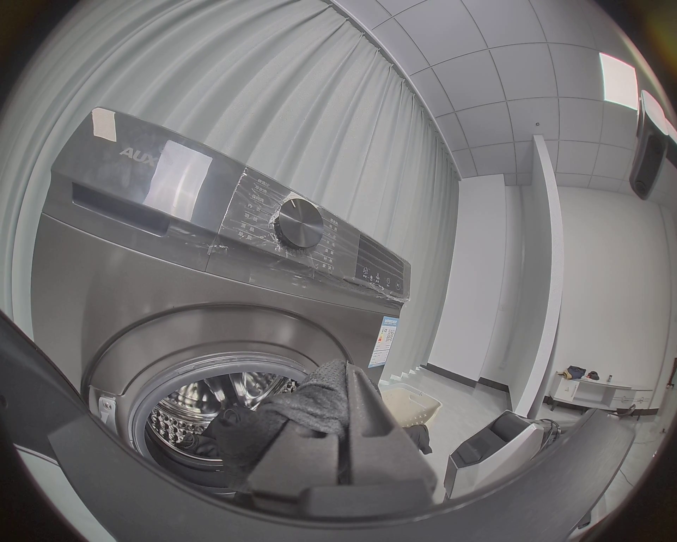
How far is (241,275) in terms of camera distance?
17.8 centimetres

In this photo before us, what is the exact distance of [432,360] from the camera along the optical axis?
210.9cm

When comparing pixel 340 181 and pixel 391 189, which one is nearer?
pixel 340 181

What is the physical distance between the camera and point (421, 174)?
4.973 ft

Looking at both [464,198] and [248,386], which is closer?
[248,386]

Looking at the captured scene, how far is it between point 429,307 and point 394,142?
1667 mm

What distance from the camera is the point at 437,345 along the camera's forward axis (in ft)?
6.969

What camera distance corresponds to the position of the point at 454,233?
2.314m

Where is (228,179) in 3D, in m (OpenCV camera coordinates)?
(-0.113, -0.094, 0.160)

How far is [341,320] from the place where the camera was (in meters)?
0.277

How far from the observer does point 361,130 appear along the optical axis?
0.988m

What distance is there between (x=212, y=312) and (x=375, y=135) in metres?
1.374

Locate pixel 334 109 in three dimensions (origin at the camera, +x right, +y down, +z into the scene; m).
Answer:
(-0.020, -0.927, 0.846)

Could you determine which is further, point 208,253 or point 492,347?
point 492,347

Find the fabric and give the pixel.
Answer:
(309, 405)

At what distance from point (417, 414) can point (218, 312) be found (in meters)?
1.005

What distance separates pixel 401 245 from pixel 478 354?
69.42 inches

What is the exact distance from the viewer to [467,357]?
1.825 meters
